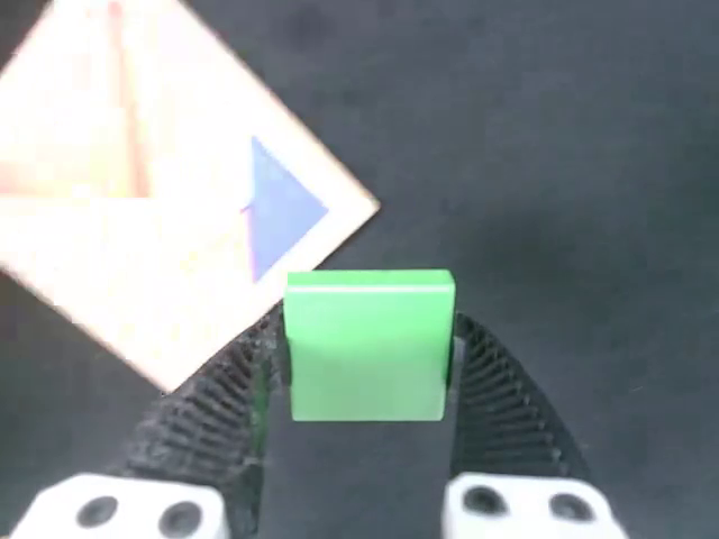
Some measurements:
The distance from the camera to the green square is 124 mm.
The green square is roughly 39 mm across.
